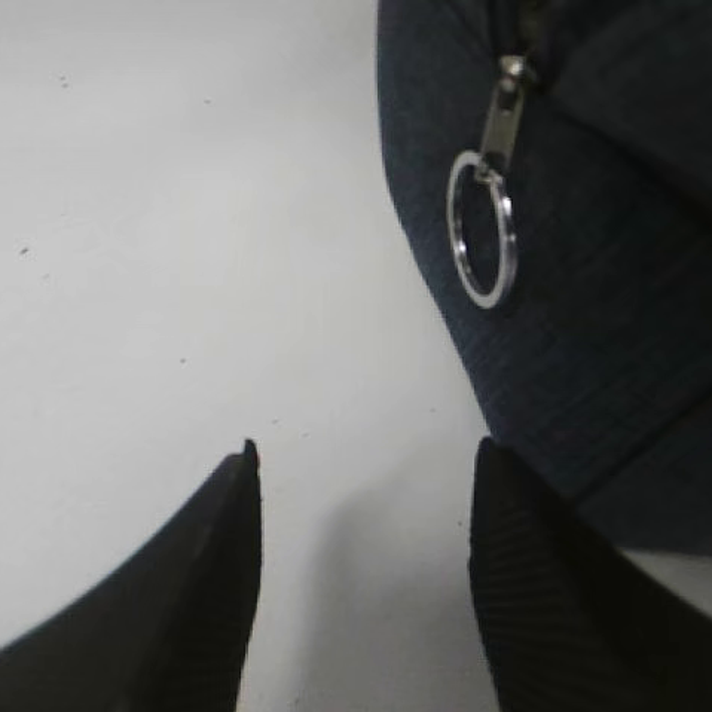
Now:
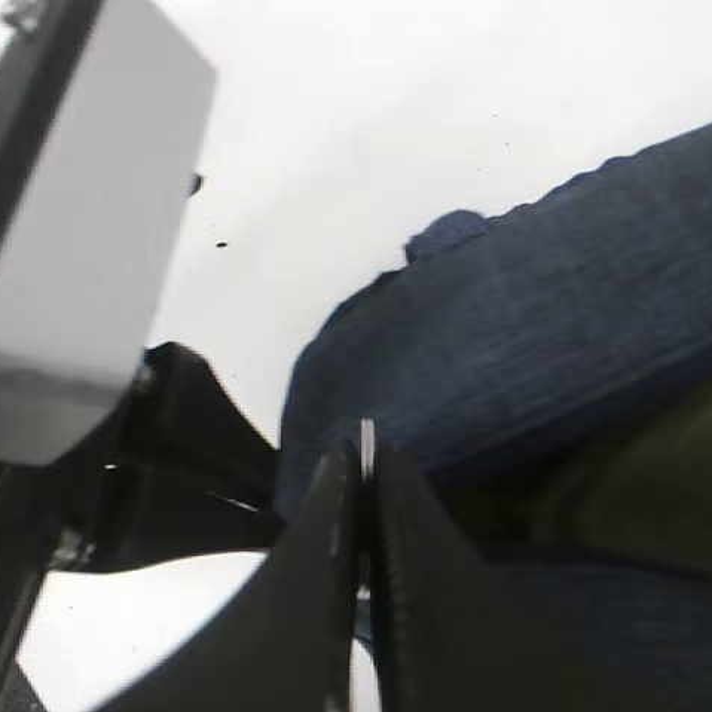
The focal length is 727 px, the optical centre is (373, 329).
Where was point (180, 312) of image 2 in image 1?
[132, 35]
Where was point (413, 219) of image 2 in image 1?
out of view
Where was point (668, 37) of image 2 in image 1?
out of view
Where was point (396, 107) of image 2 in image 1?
out of view
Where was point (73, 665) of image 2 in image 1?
out of view
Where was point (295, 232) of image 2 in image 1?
out of view
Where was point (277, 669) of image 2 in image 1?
on the gripper
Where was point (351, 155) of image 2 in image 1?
out of view
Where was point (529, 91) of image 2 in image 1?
out of view
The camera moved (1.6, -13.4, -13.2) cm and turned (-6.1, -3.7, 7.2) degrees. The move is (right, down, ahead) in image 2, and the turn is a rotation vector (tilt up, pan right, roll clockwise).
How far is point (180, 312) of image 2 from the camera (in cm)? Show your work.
In image 1: (132, 35)
Lens distortion: small
Without the rotation = (132, 35) rotated by (6.1, 3.7, -7.2) degrees = (132, -21)
Parallax in y = -21 − 312 = -333 px
Pixels from centre = -21 − 329 = -350 px
Depth = (focal length × move down − pixels from centre × move ahead) ÷ parallax = (727 × (-13.4) − (-350) × (-13.2)) ÷ (-333) = (-9741.8 − 4620) ÷ (-333) = -14361.8 ÷ (-333) = 43.1 cm
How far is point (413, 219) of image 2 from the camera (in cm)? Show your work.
In image 1: out of view, so can't triangulate
Depth by eye ≈ 43.1 cm
